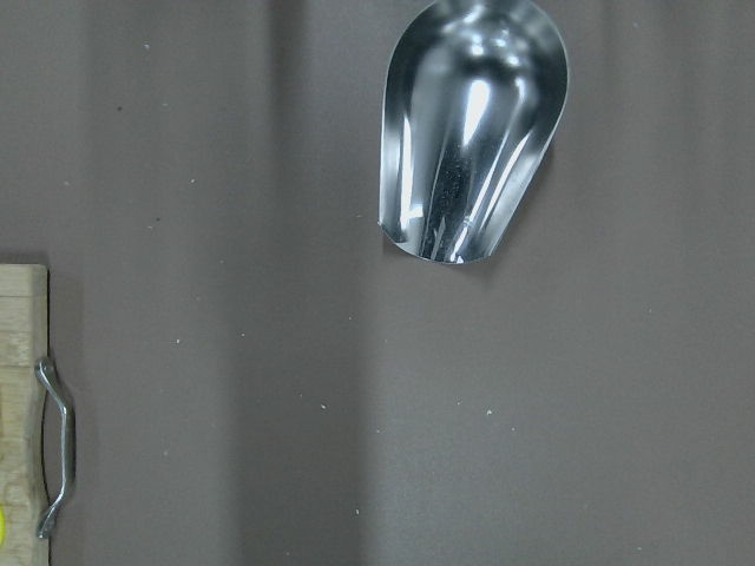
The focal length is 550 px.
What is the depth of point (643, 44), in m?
0.321
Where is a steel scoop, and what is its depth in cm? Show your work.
Pixel: (478, 73)
Endpoints: (383, 126), (552, 135)
Size in pixels = sqrt((552 - 383)^2 + (135 - 126)^2) = 169 px
Real size: about 9.3 cm
Distance from the camera = focal length * real size / size in pixels = 550 * 9.3 / 169 = 30.3 cm
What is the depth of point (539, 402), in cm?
33.1
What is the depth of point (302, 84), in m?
0.341
